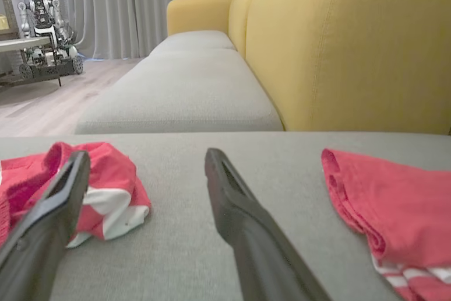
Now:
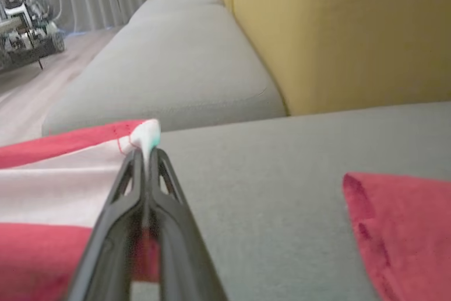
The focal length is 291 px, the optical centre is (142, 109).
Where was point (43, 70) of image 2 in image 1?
[61, 87]
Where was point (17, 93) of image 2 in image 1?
[35, 104]
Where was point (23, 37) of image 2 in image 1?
[47, 55]
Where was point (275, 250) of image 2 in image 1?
[273, 193]
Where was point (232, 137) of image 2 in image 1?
[244, 135]
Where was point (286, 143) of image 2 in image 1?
[284, 141]
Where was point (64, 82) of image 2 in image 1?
[80, 100]
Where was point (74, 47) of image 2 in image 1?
[92, 71]
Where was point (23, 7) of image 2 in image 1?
[52, 29]
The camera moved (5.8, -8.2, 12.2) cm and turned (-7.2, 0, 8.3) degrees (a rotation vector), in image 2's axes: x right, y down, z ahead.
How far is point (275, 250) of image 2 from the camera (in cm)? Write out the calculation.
In image 1: (273, 193)
Lens distortion: small
Corrected for the turn = (273, 193) rotated by (7.2, 0, -8.3) degrees = (278, 136)
Shift in y = 136 − 250 = -114 px
Pixels from centre = 136 − 109 = 27 px
Depth = (focal length × move down − pixels from centre × move ahead) ÷ shift = (291 × (-8.2) − 27 × 12.2) ÷ (-114) = (-2386.2 − 329.4) ÷ (-114) = -2715.6 ÷ (-114) = 23.8 cm
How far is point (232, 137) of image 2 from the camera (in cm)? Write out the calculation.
In image 1: (244, 135)
Lens distortion: small
Corrected for the turn = (244, 135) rotated by (7.2, 0, -8.3) degrees = (244, 83)
Shift in y = 83 − 137 = -54 px
Pixels from centre = 83 − 109 = -26 px
Depth = (focal length × move down − pixels from centre × move ahead) ÷ shift = (291 × (-8.2) − (-26) × 12.2) ÷ (-54) = (-2386.2 − (-317.2)) ÷ (-54) = -2069 ÷ (-54) = 38.3 cm
